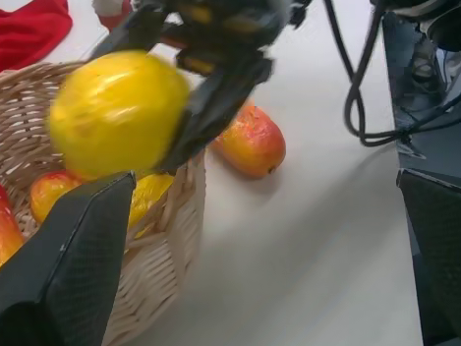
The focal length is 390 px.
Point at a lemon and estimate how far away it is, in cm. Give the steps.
Position in the image: (115, 114)
Endpoints: (59, 91), (171, 139)
Span in the image = sqrt((171 - 59)**2 + (139 - 91)**2) = 122 px
Real span ~ 4.8 cm
Depth = focal length * real span / span in the image = 390 * 4.8 / 122 = 15.3 cm
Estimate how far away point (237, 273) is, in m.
0.30
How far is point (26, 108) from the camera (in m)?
0.32
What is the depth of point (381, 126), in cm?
41.5
